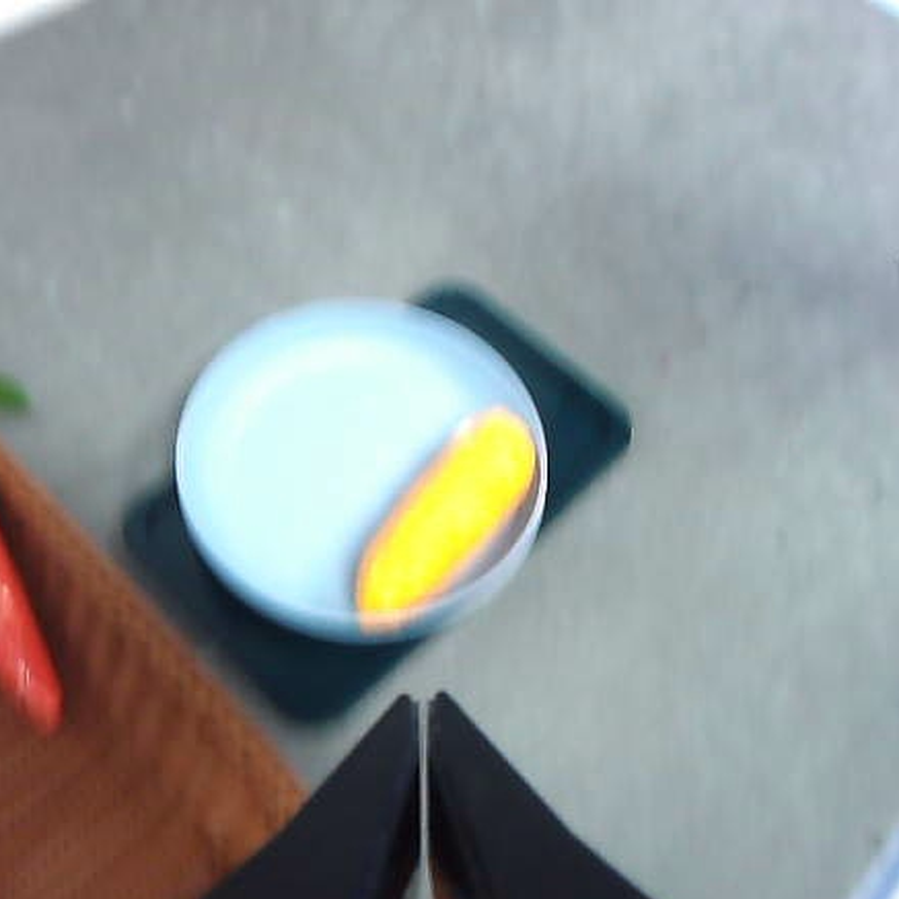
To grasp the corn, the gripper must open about 5.0 centimeters.
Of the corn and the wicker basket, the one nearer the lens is the wicker basket.
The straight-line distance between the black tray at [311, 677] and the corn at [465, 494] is 12.2 centimeters.
